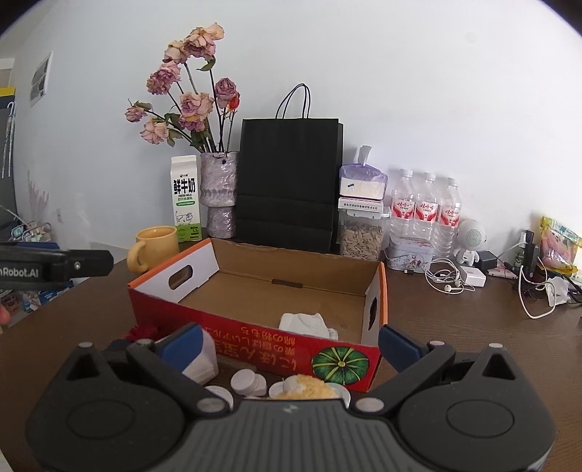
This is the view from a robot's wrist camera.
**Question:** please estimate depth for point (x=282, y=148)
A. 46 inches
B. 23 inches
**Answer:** B. 23 inches

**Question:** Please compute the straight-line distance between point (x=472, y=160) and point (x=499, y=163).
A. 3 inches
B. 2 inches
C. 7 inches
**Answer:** A. 3 inches

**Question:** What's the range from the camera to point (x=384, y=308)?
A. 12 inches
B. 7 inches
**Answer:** A. 12 inches

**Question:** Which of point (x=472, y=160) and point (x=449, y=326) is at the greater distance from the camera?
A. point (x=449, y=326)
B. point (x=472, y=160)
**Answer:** B. point (x=472, y=160)

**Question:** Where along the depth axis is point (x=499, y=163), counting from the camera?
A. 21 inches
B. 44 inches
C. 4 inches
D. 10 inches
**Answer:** A. 21 inches

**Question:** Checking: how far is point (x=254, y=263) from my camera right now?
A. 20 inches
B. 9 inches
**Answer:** A. 20 inches

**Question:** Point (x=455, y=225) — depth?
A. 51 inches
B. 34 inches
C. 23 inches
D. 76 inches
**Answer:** C. 23 inches

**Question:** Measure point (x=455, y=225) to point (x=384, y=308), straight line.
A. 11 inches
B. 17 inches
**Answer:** B. 17 inches

